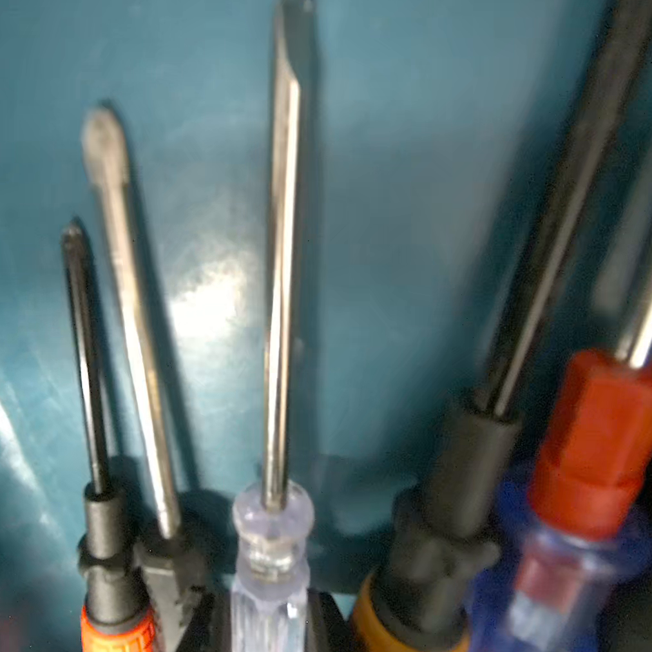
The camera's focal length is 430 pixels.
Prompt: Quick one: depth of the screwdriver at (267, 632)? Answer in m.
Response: 0.092

